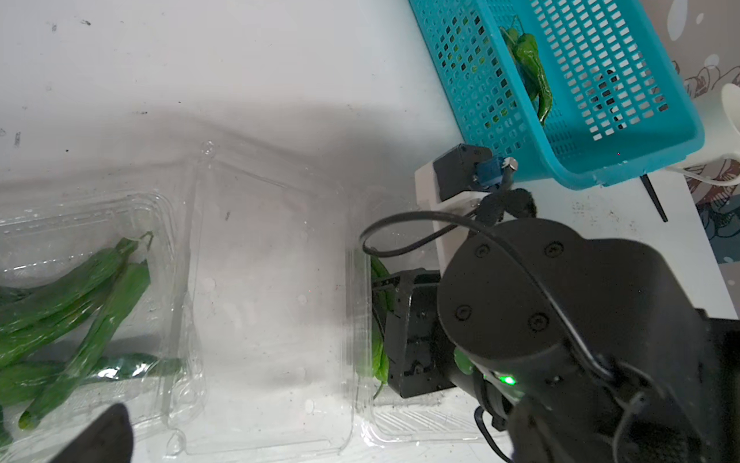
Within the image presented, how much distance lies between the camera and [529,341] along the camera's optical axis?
0.458ft

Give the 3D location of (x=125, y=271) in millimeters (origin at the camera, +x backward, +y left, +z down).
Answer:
(-242, 165, 25)

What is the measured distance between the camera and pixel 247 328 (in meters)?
0.29

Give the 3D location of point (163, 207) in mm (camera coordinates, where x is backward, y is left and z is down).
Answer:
(-281, 161, -17)

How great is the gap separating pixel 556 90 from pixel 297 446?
0.50m

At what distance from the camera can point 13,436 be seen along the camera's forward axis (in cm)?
21.3

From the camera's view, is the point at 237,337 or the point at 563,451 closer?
the point at 563,451

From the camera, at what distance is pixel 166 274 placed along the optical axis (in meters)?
0.27

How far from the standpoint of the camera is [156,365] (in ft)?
0.84

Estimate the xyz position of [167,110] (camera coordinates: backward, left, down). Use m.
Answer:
(-0.298, 0.170, -0.095)

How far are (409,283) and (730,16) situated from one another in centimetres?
71.0

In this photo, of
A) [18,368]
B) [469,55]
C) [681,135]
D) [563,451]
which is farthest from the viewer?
[681,135]

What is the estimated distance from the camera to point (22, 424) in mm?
204

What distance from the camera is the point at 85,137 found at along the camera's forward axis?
263 millimetres

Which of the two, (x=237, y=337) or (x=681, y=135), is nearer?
(x=237, y=337)

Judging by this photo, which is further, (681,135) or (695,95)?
(695,95)

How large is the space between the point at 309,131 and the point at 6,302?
0.26m

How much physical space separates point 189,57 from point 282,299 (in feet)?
0.71

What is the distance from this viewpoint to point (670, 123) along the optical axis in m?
0.48

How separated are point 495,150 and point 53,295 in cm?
38.3

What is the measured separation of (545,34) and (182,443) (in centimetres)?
60.0

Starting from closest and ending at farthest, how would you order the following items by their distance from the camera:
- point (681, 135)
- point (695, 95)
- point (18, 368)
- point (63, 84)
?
point (18, 368) → point (63, 84) → point (681, 135) → point (695, 95)

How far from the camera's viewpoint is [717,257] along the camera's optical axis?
2.215 ft
